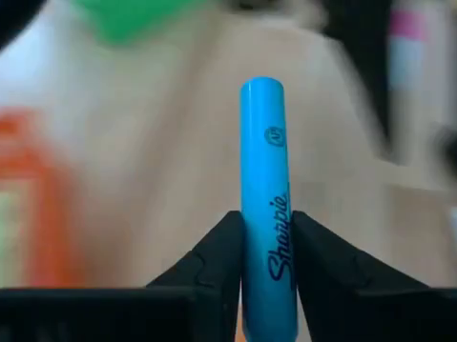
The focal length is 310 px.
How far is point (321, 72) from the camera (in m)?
0.244
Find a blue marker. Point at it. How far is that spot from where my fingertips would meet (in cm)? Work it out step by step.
Where the fingertips would meet: at (268, 227), depth ≈ 11.0 cm
Blue marker: at (268, 281), depth ≈ 8.6 cm
Forward = object depth − fingertip depth = 8.6 − 11.0 = -2.4 cm
Right of the fingertips ≈ -0.2 cm
Down from the fingertips ≈ 1.1 cm
Distance = √(forward² + right² + down²) = √((-2.4)² + (-0.2)² + 1.1²) = 2.6 cm
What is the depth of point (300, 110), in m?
0.227
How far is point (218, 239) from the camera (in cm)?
8.2
